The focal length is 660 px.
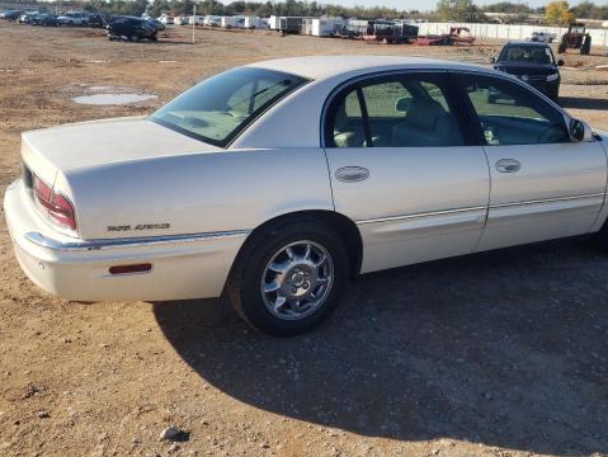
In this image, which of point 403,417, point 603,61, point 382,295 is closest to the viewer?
point 403,417

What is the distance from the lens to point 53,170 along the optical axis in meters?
3.46

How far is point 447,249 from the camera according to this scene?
14.5 feet

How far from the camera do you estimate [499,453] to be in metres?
3.00

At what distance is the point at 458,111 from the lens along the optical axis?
4.42m

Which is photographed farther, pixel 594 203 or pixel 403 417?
pixel 594 203

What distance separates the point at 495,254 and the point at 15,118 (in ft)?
34.0

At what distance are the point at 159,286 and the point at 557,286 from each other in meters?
2.93

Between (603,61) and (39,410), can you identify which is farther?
(603,61)

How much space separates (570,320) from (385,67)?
207 cm

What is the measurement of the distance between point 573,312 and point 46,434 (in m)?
3.28

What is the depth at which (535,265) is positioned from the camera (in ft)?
17.1

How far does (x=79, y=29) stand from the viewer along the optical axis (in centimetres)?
6144

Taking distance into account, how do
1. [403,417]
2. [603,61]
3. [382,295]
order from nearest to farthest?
[403,417], [382,295], [603,61]

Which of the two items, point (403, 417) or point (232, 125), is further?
point (232, 125)

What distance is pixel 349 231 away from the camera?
13.1ft

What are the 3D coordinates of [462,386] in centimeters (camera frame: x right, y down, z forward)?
(85, 85, 353)

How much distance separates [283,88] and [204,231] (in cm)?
109

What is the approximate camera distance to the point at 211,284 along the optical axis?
3.67m

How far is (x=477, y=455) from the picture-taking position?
9.83 ft

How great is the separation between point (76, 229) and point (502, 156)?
2770mm

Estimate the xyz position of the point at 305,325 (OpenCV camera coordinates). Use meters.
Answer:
(0.01, 0.59, 4.01)

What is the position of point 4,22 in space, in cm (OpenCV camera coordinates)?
(-3513, -2425, 7837)
